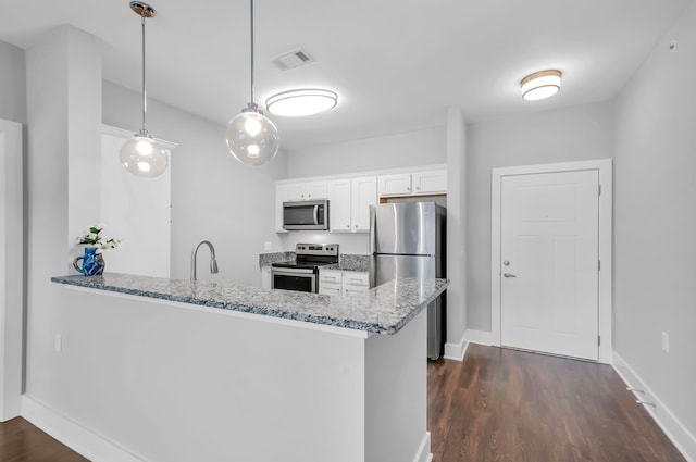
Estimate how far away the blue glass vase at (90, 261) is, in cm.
205.9
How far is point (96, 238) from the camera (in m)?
2.15
